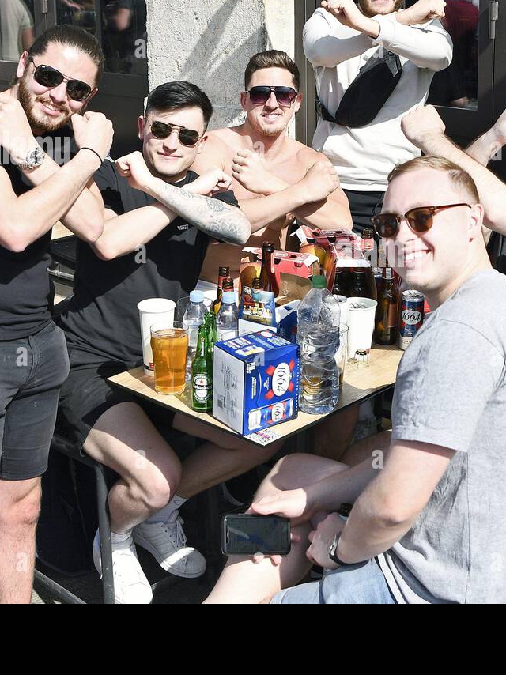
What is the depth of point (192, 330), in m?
3.213
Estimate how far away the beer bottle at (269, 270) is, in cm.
366.0
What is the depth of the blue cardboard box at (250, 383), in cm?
283.4
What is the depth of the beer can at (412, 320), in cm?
345.9
